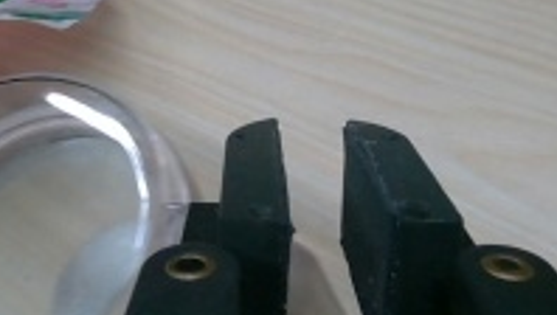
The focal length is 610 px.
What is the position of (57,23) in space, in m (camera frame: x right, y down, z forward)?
(-0.094, -0.057, 0.253)

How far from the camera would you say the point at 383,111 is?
0.255 meters

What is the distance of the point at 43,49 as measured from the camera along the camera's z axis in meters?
0.309

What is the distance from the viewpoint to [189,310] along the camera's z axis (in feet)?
0.199

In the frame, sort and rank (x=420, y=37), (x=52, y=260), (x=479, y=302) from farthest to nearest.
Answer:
(x=420, y=37) > (x=52, y=260) > (x=479, y=302)

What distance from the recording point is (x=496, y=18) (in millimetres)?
268

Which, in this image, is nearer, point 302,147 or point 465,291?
point 465,291

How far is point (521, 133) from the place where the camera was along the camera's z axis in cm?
24.0

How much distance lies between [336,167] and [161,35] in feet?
0.379

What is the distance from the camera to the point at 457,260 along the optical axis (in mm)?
73

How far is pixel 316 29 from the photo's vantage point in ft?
0.927

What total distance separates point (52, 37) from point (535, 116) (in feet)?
0.768

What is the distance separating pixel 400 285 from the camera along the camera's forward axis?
2.93 inches

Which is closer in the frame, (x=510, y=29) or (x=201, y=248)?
(x=201, y=248)

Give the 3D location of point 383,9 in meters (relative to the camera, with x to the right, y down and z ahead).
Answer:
(0.048, -0.068, 0.281)

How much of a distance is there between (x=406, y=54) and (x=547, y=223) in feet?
0.299

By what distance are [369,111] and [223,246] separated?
19.0 centimetres

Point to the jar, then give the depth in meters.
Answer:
(12, 217), 0.262 meters
